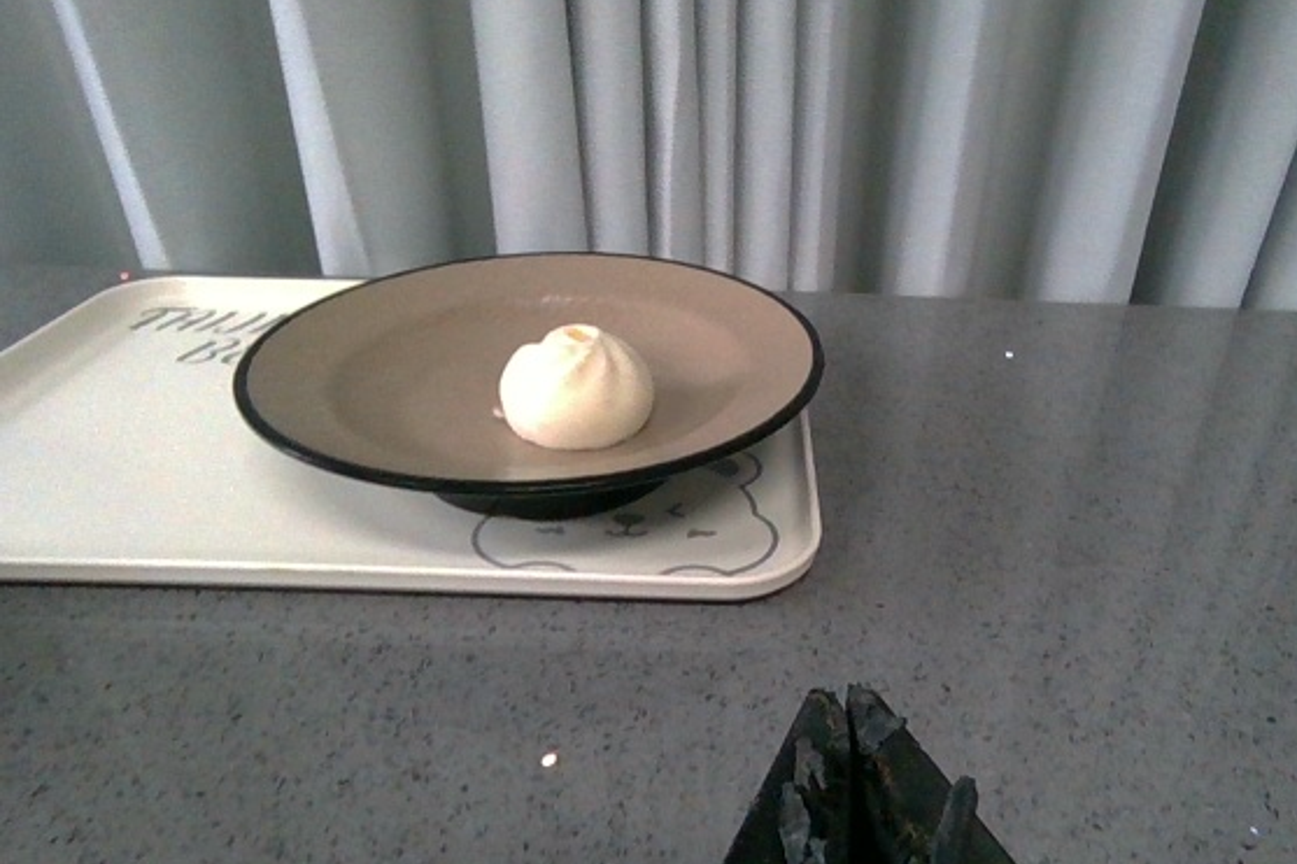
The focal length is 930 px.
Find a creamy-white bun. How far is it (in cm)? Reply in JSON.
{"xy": [578, 390], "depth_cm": 35.2}
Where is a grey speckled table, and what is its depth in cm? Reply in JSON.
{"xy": [1165, 541], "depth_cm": 36.5}
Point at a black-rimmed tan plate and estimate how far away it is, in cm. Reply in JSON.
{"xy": [376, 380], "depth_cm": 39.4}
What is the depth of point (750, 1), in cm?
49.1
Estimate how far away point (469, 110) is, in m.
0.56
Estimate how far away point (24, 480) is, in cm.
38.1
